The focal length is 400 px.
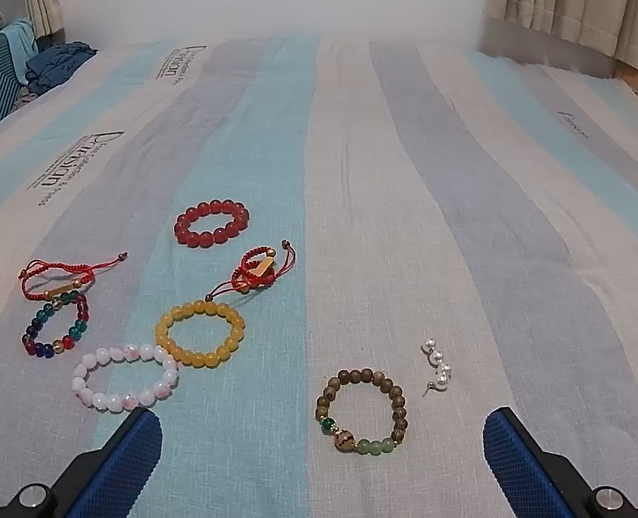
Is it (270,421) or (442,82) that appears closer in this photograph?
(270,421)

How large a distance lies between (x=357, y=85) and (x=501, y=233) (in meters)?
0.563

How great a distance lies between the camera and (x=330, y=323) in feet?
0.970

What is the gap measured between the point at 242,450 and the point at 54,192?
449mm

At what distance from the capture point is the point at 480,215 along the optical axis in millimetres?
424

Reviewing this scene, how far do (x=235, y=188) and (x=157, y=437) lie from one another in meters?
0.376

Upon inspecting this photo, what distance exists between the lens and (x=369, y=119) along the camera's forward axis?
66.5cm

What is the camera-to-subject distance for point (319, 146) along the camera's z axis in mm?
556

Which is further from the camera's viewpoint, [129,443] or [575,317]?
[575,317]

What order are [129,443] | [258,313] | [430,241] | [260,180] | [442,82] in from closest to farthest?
[129,443] < [258,313] < [430,241] < [260,180] < [442,82]

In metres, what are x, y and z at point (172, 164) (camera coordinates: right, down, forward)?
(-0.198, -0.132, 0.506)

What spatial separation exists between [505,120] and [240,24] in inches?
34.40

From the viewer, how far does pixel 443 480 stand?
0.205m

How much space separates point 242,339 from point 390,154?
367mm

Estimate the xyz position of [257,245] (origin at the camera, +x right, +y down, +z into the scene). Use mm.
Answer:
(-57, -13, 364)

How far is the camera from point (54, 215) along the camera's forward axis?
405mm

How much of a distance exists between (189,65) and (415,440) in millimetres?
1046

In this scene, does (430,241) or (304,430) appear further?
(430,241)

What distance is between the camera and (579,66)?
1132 millimetres

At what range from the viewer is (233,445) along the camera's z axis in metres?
0.219

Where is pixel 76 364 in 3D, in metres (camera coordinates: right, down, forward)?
(-0.184, 0.074, 0.253)

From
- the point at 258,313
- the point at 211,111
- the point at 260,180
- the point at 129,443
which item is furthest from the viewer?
the point at 211,111

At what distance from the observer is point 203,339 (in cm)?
28.3
